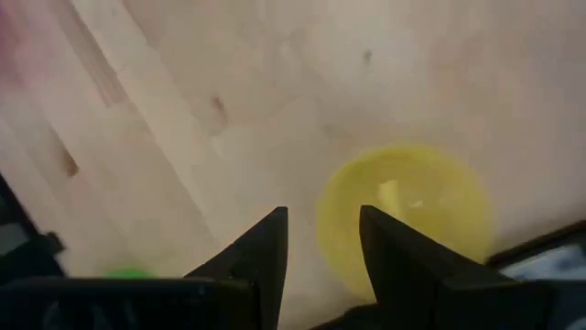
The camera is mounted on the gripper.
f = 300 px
With respect to the gripper tips, the lateral displacement of the yellow bowl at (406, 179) is 8 cm right.
The z-distance from the camera to the yellow bowl is 24 cm.
